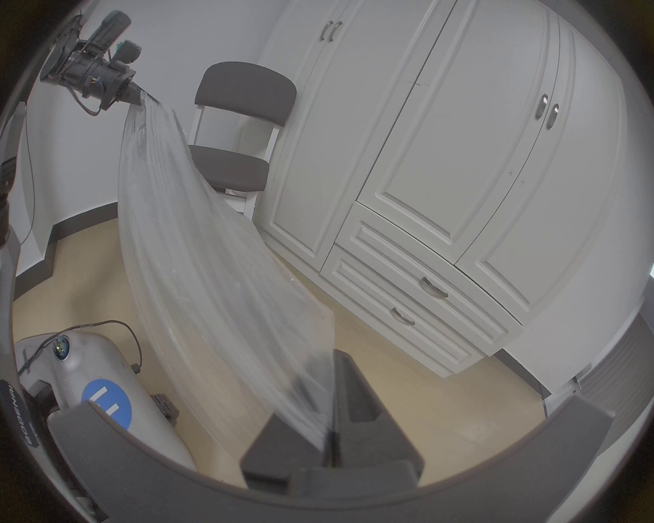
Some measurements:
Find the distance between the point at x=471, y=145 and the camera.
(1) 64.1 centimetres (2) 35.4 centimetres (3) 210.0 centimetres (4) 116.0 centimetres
2
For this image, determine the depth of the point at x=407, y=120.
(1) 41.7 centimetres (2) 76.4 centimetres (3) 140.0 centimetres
1
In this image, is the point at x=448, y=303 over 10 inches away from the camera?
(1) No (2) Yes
2
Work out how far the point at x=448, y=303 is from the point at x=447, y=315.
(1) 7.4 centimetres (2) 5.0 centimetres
2
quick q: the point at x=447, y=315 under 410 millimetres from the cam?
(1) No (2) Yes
1
